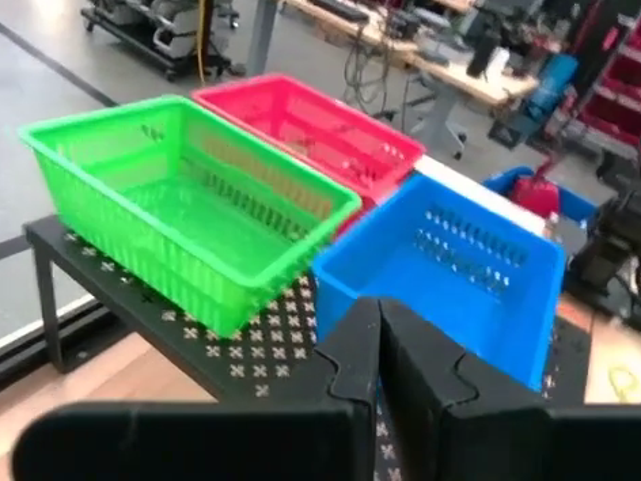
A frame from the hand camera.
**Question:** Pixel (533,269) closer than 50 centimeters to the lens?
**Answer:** Yep

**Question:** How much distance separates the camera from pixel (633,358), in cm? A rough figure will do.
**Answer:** ~53 centimeters

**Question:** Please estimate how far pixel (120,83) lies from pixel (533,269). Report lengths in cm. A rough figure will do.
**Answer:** ~278 centimeters

